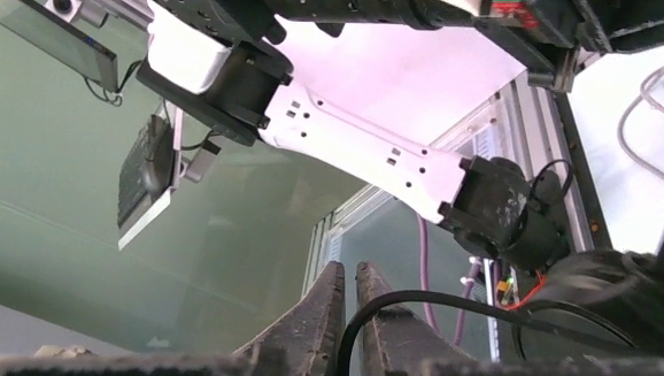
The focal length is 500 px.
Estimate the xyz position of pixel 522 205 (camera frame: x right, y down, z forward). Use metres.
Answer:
(0.179, 0.016, 0.456)

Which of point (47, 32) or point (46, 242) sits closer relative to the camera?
point (47, 32)

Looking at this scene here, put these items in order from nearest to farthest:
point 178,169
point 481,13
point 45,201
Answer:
1. point 481,13
2. point 178,169
3. point 45,201

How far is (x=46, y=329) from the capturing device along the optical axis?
165.9 cm

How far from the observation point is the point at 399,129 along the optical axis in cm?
84.2

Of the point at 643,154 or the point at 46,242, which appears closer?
the point at 643,154

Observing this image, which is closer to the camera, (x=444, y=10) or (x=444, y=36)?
(x=444, y=10)

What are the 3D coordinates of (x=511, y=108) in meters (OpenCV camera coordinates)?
(0.259, -0.114, 0.706)

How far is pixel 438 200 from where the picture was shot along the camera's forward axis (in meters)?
0.453

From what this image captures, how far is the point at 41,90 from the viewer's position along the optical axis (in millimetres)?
1348

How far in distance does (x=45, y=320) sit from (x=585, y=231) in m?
1.818

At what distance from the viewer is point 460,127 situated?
0.803 metres

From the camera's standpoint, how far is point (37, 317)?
67.51 inches

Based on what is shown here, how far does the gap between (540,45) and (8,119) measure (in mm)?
1548

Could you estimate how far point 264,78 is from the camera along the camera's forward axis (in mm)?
476

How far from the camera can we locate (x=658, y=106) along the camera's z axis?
490mm

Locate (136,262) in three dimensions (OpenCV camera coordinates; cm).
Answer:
(-63.7, 24.5, 162.6)

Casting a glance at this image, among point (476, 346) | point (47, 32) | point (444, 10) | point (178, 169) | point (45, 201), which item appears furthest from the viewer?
point (45, 201)

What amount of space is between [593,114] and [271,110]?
37.7 cm

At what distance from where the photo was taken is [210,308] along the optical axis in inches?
68.04

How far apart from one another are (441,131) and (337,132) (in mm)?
412

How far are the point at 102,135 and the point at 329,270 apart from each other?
143.9cm

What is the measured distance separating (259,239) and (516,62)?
106.5cm
